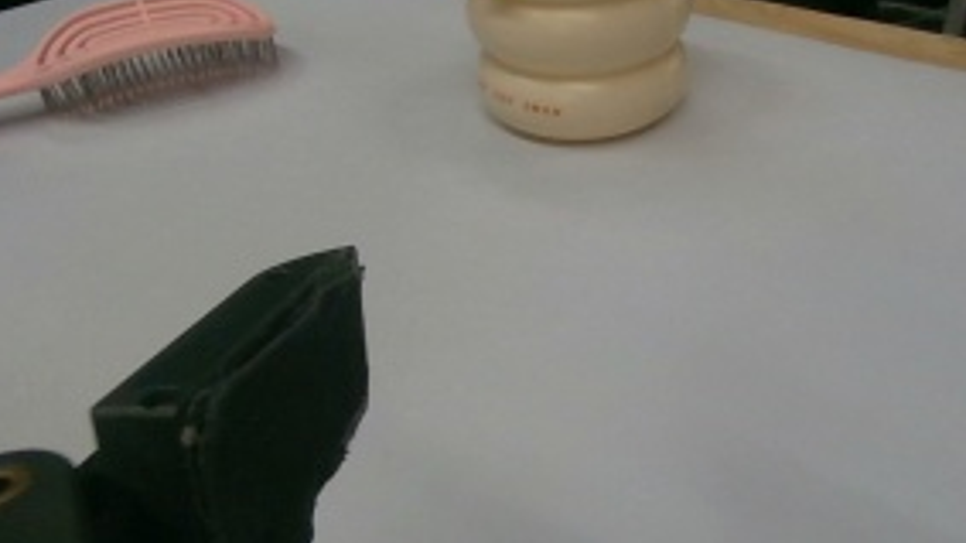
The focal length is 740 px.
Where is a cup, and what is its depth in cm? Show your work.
Location: (578, 1)
Endpoints: (469, 6), (687, 6)
Apparent span = 687 - 469 = 218 px
Real span ≈ 9.4 cm
Depth = focal length * real span / apparent span = 740 * 9.4 / 218 = 31.9 cm
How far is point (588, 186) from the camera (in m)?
0.31
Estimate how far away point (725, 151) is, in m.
0.33
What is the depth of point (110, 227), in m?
0.30
